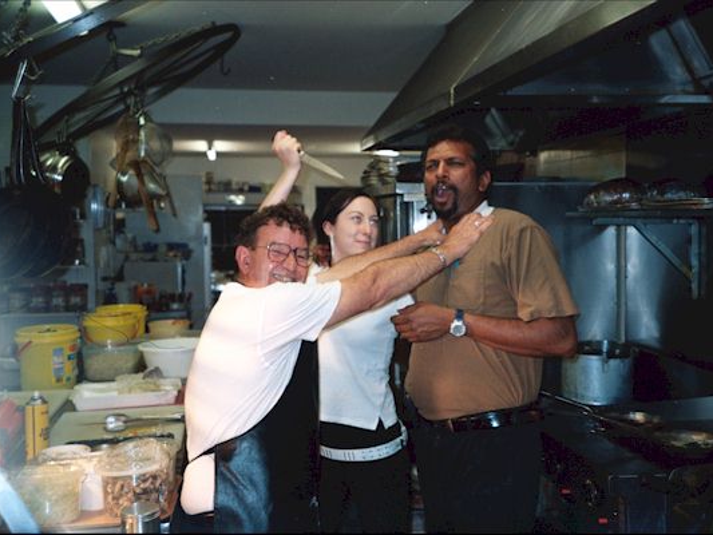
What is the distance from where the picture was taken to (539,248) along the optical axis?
2.18m

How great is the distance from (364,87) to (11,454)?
489cm

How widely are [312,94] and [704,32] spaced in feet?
14.4

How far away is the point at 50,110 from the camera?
633 centimetres

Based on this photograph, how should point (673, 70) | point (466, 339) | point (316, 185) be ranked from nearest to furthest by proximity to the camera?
point (466, 339) → point (673, 70) → point (316, 185)

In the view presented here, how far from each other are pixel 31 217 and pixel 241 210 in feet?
24.5

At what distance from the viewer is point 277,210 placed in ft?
6.81

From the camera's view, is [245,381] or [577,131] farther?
[577,131]

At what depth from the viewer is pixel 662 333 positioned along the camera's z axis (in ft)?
11.9

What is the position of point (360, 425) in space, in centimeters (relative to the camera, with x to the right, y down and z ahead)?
(1, 47, 234)

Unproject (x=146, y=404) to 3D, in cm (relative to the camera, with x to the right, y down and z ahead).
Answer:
(-80, 52, 298)

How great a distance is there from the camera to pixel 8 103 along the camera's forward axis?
6.30 metres

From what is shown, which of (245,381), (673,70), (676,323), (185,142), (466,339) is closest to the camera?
(245,381)

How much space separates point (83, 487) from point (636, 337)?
270 cm

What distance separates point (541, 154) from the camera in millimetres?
4687

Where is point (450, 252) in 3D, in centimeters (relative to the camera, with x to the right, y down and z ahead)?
(24, -4, 203)

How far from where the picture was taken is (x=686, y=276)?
3.41 metres

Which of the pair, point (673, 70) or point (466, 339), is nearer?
point (466, 339)

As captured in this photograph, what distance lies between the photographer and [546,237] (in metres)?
2.22

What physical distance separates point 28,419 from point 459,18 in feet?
9.91

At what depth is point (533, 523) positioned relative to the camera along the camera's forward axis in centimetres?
234

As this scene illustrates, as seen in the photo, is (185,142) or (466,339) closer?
(466,339)

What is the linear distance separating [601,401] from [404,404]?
0.78 m
